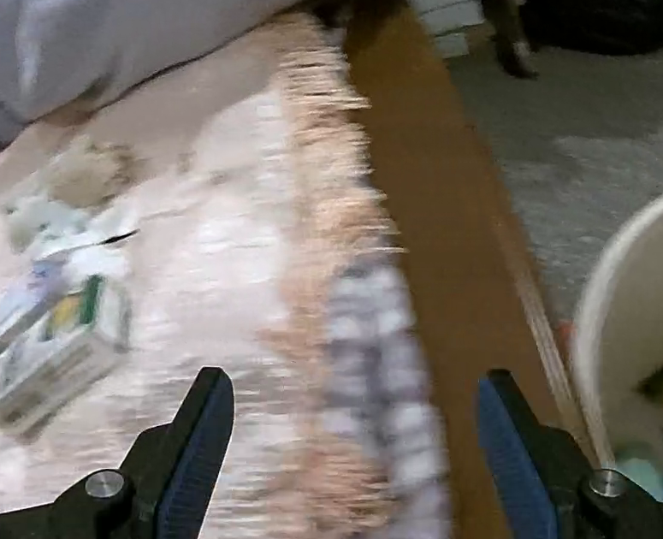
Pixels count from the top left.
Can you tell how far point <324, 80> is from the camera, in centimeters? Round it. Looks like 33 cm.
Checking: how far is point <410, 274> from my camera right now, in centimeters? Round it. 23 cm, roughly.
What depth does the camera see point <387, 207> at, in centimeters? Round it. The depth is 26 cm.
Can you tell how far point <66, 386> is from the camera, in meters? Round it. Roughly 0.25 m.
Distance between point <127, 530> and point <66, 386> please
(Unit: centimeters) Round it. Straight line: 21 cm.
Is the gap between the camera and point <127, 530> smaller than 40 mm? no
